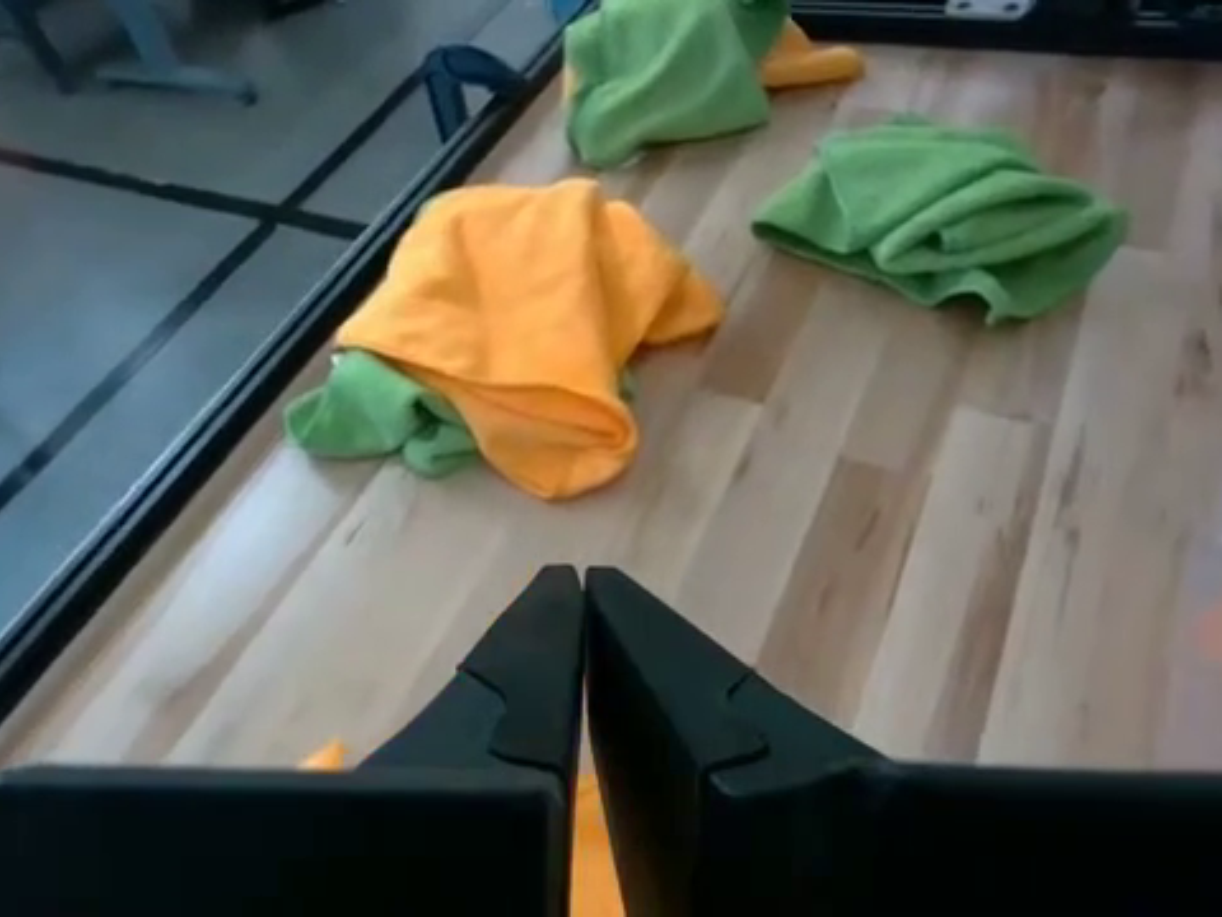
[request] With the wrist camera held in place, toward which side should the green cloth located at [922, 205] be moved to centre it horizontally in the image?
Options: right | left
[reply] left
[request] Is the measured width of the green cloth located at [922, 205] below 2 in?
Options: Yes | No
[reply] No
